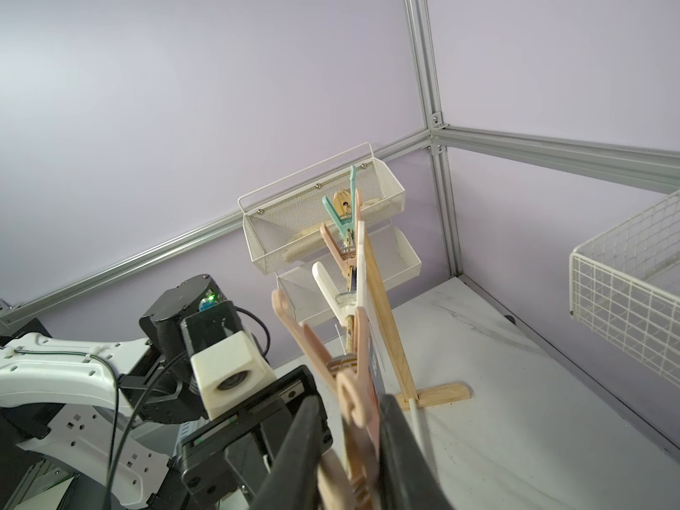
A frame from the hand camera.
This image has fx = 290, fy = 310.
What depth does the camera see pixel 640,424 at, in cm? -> 44.8 cm
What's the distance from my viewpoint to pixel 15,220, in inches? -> 22.1 in
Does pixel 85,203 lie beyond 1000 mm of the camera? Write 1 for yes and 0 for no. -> 0
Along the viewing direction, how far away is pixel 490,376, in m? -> 0.581 m
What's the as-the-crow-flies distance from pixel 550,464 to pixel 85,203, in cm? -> 93.5 cm
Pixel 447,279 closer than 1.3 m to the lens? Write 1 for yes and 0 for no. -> 1
